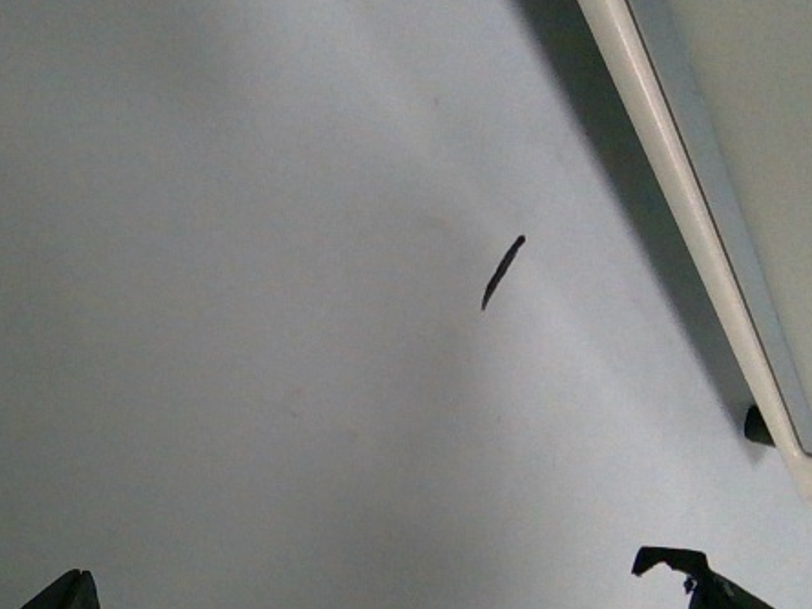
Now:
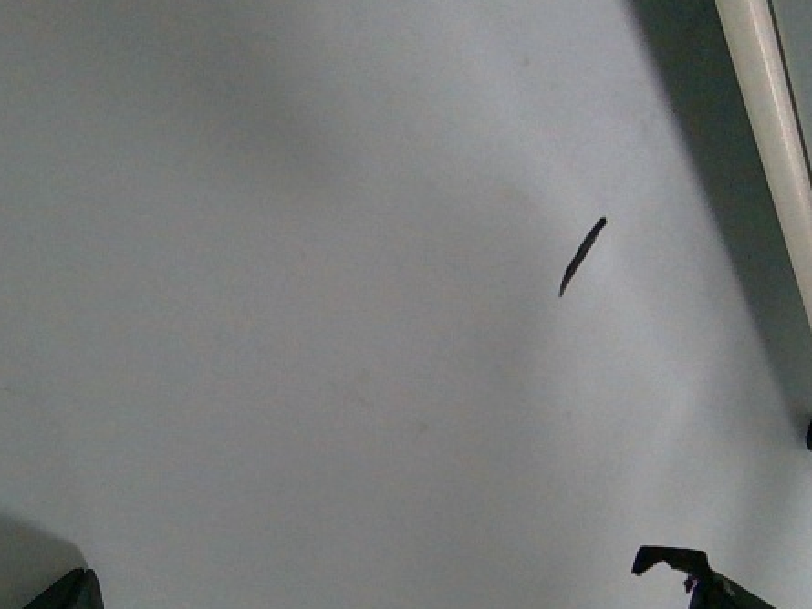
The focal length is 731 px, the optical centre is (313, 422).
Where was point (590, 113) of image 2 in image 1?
[502, 142]
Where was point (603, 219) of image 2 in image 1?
[521, 237]
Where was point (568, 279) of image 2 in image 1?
[490, 294]
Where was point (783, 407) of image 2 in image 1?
[718, 402]
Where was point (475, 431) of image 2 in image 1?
[407, 438]
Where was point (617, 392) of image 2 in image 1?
[547, 396]
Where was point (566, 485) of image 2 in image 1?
[501, 484]
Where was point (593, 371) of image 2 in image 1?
[522, 377]
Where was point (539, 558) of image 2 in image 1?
[478, 553]
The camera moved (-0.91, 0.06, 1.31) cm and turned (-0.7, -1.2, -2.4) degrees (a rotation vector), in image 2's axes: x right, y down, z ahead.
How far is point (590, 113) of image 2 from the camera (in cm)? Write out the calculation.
Same point in image 1: (502, 142)
Lens distortion: small
Corrected for the turn = (502, 142) rotated by (0.7, 1.2, 2.4) degrees = (531, 139)
Shift in x = 531 - 590 = -59 px
Pixels from centre = 531 - 313 = 218 px
Depth = (focal length * move right - pixels from centre * move ahead) / shift = (731 * (-0.91) - 218 * 1.31) / (-59) = (-665.21 - 285.58) / (-59) = -950.79 / (-59) = 16.1 cm
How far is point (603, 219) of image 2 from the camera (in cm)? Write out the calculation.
Same point in image 1: (521, 237)
Lens distortion: small
Corrected for the turn = (521, 237) rotated by (0.7, 1.2, 2.4) degrees = (546, 236)
Shift in x = 546 - 603 = -57 px
Pixels from centre = 546 - 313 = 233 px
Depth = (focal length * move right - pixels from centre * move ahead) / shift = (731 * (-0.91) - 233 * 1.31) / (-57) = (-665.21 - 305.23) / (-57) = -970.44 / (-57) = 17.0 cm
